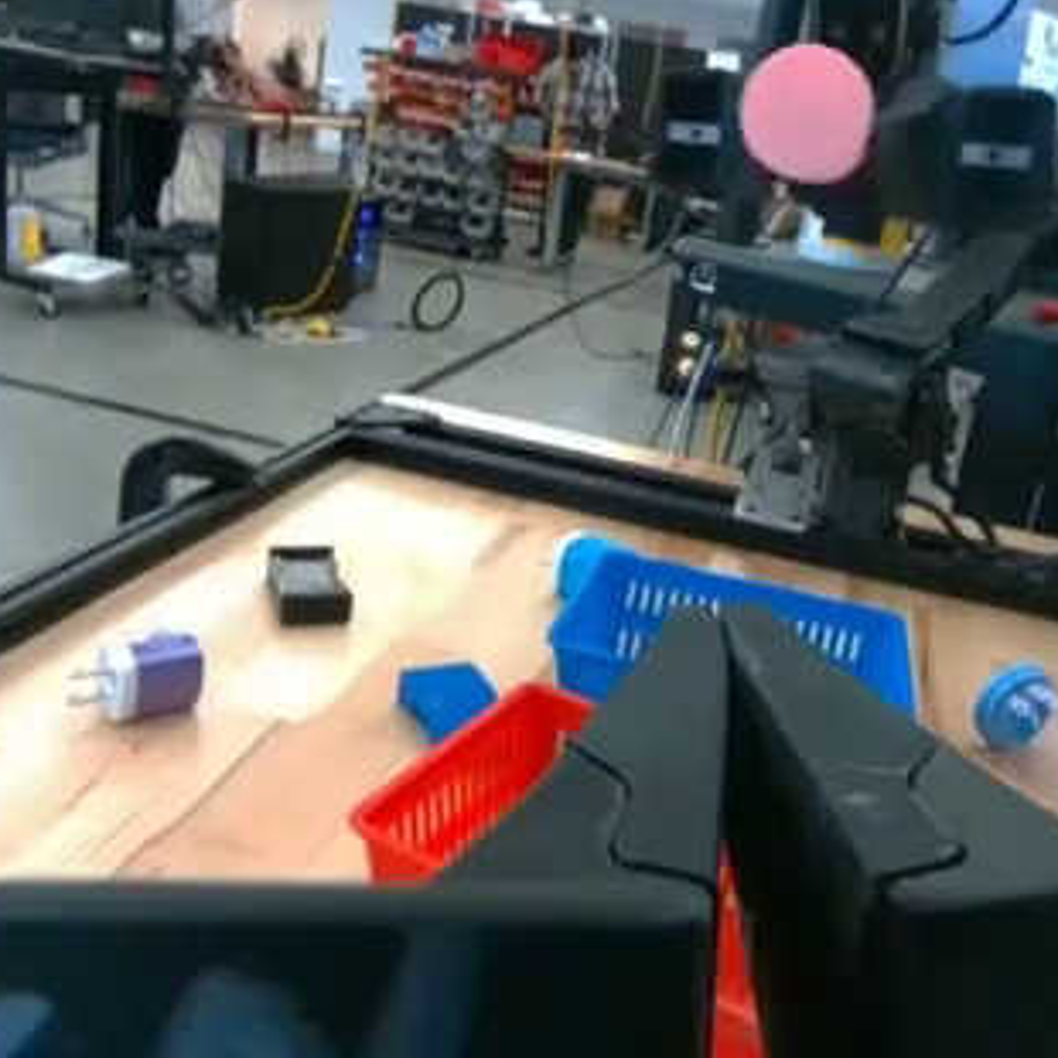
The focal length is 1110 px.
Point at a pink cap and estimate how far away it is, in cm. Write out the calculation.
Pixel: (807, 90)
Endpoints: (807, 46), (807, 182)
Size in the image = 182 - 46 = 136 px
Real size ≈ 6.2 cm
Distance from the camera = focal length · real size / size in the image = 1110 · 6.2 / 136 = 50.6 cm
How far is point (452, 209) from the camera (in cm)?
531.5
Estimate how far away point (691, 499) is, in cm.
77.8
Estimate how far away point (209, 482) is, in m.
0.660
